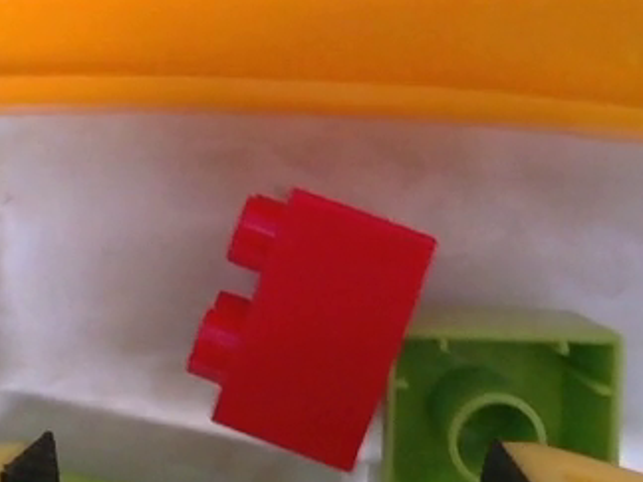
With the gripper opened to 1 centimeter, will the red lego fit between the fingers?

no

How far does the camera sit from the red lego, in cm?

The red lego appears at a camera distance of 10 centimeters.

